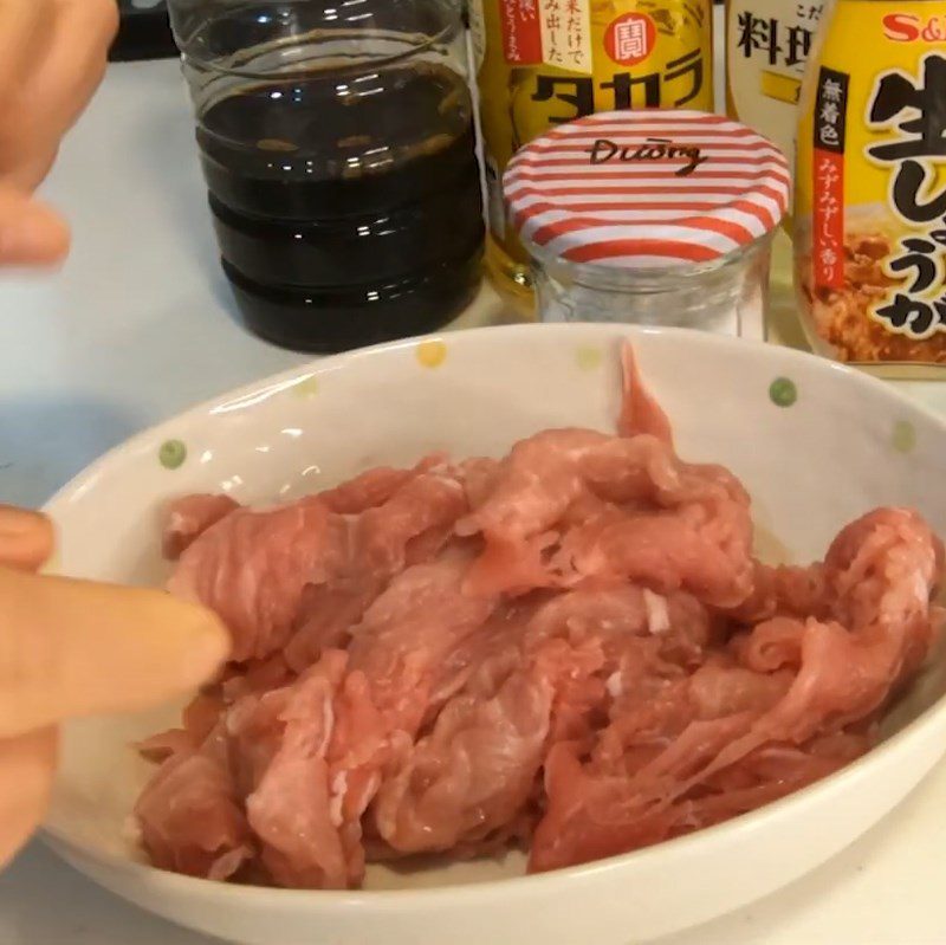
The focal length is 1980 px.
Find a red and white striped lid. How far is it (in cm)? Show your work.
Pixel: (647, 188)
Opposite edges: (505, 195), (789, 183)
Size in pixels = sqrt((789 - 505)^2 + (195 - 183)^2) = 284 px
Real size: about 7.1 cm
Depth = focal length * real size / size in pixels = 1980 * 7.1 / 284 = 49.5 cm
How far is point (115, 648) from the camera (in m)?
0.306
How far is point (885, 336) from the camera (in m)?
0.518
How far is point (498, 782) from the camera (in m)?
0.395
